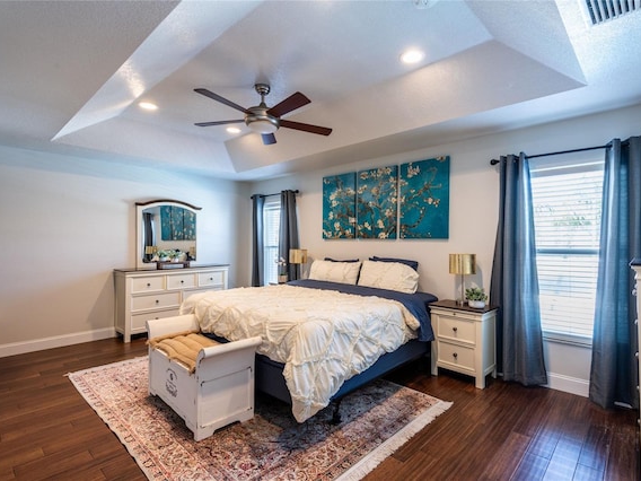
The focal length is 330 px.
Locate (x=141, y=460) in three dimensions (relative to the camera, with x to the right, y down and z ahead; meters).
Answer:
(-1.08, 1.33, 2.04)

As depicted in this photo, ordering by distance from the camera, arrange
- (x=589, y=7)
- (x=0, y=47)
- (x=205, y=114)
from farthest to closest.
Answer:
1. (x=205, y=114)
2. (x=0, y=47)
3. (x=589, y=7)

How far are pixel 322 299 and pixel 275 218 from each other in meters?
3.05

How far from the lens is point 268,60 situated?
8.62 ft

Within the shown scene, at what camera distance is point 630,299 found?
249 centimetres

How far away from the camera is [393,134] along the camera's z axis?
340 centimetres

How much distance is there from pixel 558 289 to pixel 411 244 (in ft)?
5.07

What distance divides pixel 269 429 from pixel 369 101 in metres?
2.97

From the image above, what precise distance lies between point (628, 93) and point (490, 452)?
2752 mm

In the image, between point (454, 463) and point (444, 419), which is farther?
point (444, 419)

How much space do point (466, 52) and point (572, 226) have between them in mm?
1787

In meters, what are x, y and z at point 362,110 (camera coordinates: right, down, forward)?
(0.44, -1.34, 3.39)

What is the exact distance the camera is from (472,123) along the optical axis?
3.06 m

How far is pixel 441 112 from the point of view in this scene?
297 centimetres

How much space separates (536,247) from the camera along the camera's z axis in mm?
3067

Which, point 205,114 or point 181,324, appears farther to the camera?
point 205,114

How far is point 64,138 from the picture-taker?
3799 millimetres

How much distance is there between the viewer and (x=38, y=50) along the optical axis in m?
2.03

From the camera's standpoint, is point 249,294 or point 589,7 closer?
point 589,7

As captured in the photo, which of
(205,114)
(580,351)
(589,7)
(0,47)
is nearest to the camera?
(589,7)

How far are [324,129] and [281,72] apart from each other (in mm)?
581

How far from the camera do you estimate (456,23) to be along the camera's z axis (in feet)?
7.09

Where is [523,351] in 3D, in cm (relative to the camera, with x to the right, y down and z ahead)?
(186, 102, 297)
